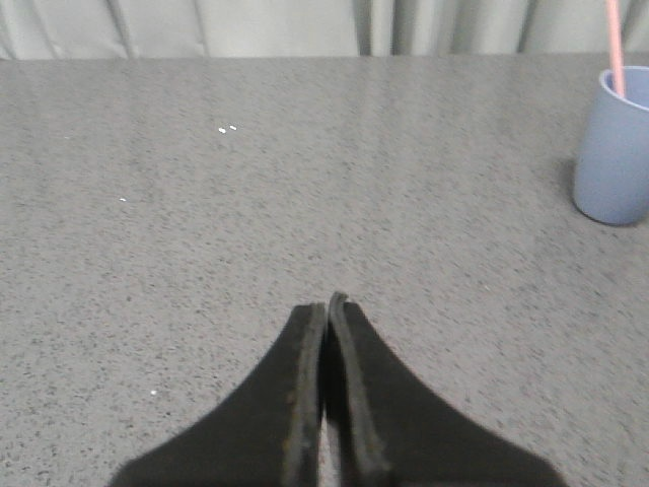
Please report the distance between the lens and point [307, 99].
55.7 centimetres.
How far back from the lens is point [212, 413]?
7.2 centimetres.
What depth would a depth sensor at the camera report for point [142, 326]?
31.7 centimetres.
